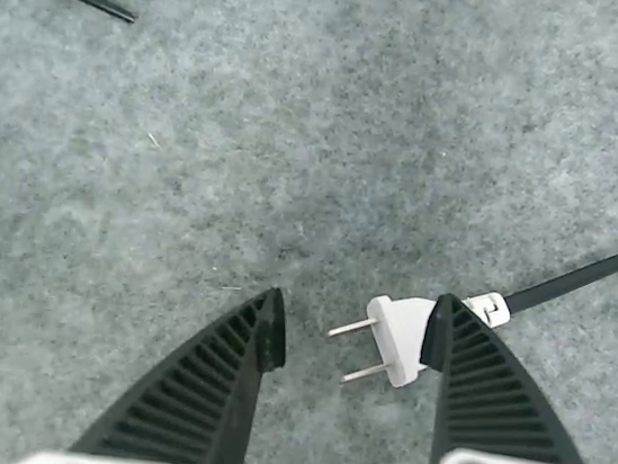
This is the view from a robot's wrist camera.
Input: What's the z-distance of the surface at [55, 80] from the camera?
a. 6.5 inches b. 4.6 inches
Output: a
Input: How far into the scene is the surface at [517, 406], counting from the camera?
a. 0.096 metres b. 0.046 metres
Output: a
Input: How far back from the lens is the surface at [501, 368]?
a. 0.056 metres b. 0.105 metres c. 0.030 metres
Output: b
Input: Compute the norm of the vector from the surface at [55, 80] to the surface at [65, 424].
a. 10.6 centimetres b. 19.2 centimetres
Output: a
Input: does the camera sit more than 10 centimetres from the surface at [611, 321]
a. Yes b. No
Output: a
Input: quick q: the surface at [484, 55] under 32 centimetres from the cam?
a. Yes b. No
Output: a
